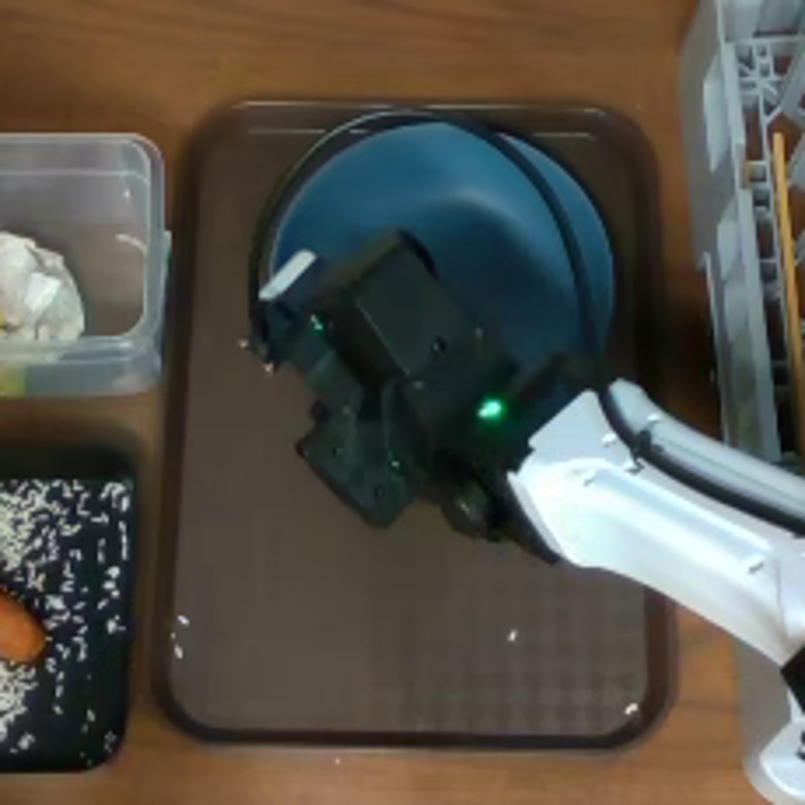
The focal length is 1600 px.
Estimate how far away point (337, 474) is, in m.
0.819
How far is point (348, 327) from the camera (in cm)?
71.3
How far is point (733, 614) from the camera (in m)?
0.557
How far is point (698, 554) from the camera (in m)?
0.550
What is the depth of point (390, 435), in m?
0.773
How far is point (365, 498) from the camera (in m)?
0.825
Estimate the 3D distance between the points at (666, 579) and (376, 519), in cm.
25.9
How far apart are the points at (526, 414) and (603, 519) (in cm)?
7.0
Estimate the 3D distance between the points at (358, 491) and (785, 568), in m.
0.337
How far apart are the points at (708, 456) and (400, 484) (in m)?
0.273
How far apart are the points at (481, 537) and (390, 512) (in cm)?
16.7
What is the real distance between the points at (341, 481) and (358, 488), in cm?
1.0
